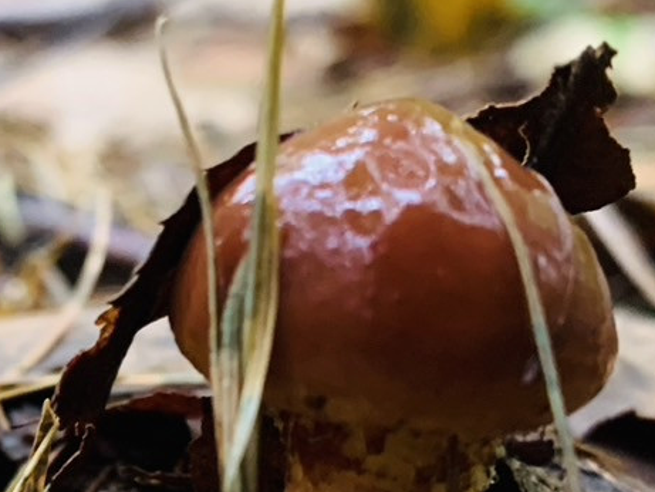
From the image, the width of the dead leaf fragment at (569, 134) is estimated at 0.012 m.
